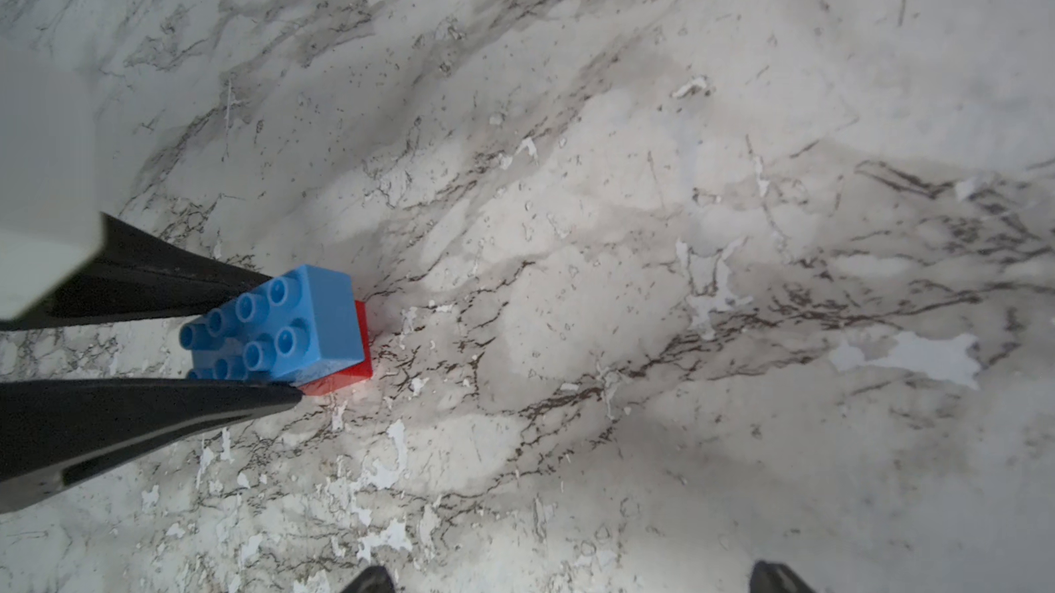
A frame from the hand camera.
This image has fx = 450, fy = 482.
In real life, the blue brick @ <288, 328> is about 6.7 centimeters long.
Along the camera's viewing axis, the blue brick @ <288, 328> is 14.6 centimeters out.
